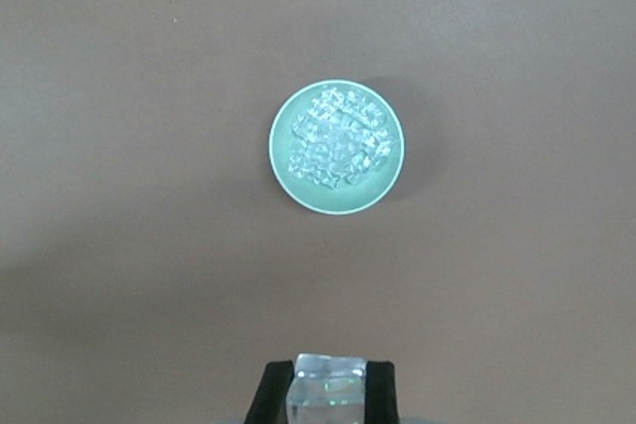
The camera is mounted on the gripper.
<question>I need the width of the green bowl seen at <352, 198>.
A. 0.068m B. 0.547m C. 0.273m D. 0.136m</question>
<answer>D.</answer>
